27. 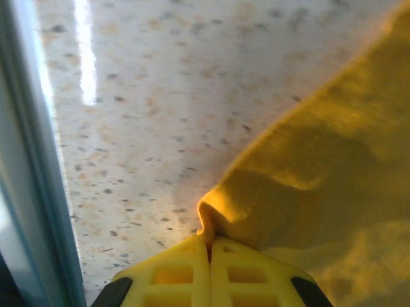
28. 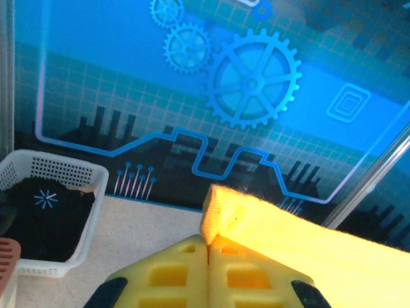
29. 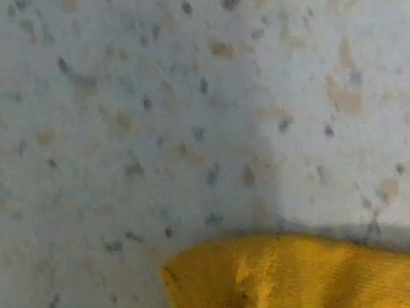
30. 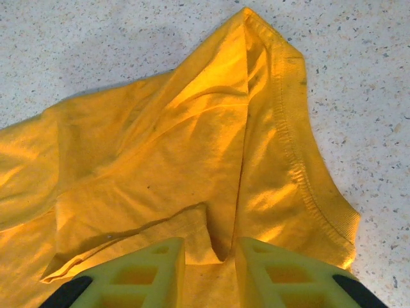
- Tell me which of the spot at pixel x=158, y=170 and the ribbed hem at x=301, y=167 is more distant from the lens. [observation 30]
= spot at pixel x=158, y=170
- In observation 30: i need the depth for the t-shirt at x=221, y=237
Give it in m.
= 0.203
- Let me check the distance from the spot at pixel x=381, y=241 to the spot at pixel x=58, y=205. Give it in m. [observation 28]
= 1.046
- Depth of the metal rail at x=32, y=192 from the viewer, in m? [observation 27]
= 0.082
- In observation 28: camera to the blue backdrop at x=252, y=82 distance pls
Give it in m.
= 0.734
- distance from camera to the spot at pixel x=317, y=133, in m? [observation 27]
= 0.072
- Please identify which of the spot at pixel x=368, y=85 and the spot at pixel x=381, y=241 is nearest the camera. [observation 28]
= spot at pixel x=368, y=85
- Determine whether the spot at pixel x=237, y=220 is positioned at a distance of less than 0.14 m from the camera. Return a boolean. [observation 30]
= false
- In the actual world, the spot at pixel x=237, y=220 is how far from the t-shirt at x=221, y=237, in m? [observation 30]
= 0.019
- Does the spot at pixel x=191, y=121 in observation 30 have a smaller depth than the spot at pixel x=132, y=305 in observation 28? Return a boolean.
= false
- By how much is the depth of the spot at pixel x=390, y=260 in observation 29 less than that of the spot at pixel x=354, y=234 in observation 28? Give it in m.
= 0.918
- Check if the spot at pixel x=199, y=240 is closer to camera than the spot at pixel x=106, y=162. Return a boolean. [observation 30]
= true
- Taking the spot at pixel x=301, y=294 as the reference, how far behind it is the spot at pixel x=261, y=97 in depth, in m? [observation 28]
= 0.707
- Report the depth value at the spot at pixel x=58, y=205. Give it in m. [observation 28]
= 0.662
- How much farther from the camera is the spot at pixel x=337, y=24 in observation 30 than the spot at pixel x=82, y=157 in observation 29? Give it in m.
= 0.126
